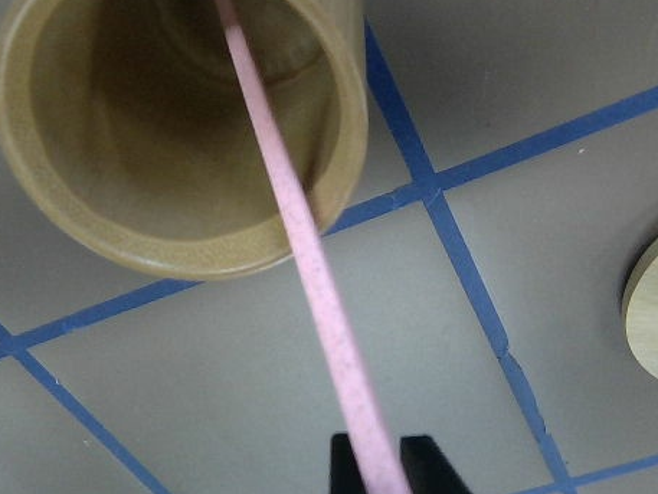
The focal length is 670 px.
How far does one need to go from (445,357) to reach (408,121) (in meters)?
0.140

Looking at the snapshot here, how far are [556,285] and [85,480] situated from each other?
313 millimetres

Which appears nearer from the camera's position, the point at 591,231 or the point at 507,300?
the point at 591,231

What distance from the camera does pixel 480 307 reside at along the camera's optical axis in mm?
337

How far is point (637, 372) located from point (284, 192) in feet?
0.920

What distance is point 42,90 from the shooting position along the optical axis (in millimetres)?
154

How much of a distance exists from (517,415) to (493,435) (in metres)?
0.021

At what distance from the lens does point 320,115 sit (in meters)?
0.196

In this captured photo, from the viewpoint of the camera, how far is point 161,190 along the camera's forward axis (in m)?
0.186

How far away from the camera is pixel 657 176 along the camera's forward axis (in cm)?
29.0

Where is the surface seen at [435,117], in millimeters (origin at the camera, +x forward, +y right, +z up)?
(278, 45, 54)

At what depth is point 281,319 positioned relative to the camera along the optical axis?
346mm

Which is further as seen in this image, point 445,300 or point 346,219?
point 445,300

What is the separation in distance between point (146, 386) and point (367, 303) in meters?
0.138

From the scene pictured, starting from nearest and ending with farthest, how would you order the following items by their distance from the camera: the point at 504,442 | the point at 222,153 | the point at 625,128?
1. the point at 222,153
2. the point at 625,128
3. the point at 504,442

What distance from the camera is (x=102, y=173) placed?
0.576 ft

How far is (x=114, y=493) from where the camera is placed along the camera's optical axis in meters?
0.437

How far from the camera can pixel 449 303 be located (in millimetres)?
336

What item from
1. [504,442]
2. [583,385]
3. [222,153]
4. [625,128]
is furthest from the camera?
[504,442]

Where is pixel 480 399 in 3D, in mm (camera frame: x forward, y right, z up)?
(376, 85, -86)

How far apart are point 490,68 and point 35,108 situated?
17.8 centimetres

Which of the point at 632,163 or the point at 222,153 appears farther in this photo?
the point at 632,163

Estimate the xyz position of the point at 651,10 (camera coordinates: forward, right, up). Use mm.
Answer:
(250, 122, 90)
